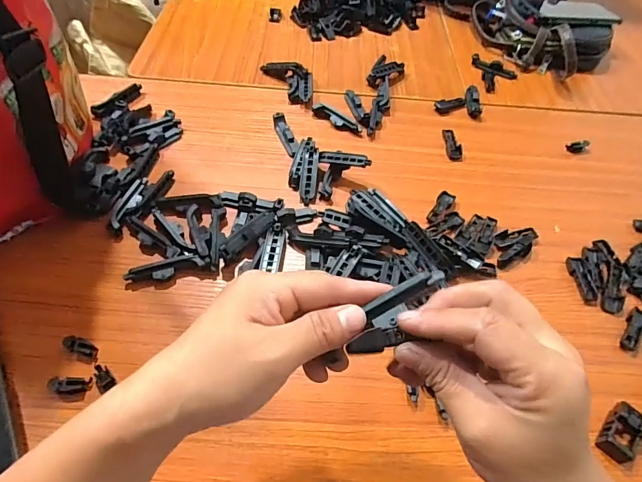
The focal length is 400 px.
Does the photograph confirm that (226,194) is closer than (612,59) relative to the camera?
Yes

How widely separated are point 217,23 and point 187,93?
0.668 ft

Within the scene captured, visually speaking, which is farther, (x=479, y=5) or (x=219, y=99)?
(x=479, y=5)

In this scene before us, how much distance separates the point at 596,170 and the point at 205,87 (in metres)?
0.55

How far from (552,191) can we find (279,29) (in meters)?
0.50

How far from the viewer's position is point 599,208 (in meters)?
0.49

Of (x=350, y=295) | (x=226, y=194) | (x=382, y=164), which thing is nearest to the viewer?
(x=350, y=295)

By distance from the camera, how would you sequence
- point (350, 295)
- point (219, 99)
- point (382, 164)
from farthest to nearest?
point (219, 99) → point (382, 164) → point (350, 295)

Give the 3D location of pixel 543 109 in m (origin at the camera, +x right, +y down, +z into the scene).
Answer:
(0.335, -0.197, 0.598)

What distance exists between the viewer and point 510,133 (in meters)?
0.55

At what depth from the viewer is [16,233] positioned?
1.329ft

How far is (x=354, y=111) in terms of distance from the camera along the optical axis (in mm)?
559

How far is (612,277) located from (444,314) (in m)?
0.33

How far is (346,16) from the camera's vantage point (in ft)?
2.29

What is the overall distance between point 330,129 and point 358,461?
1.292 feet

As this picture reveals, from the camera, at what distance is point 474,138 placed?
544mm

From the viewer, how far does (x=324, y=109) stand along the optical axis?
0.54m

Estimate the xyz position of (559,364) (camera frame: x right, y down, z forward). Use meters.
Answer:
(0.098, 0.051, 0.163)

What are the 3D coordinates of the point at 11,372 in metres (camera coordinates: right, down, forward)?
(-0.256, 0.109, 0.329)

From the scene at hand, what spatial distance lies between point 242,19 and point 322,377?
681 mm

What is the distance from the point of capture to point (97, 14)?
2.522 feet

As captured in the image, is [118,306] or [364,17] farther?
[364,17]

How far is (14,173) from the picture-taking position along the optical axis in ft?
1.22
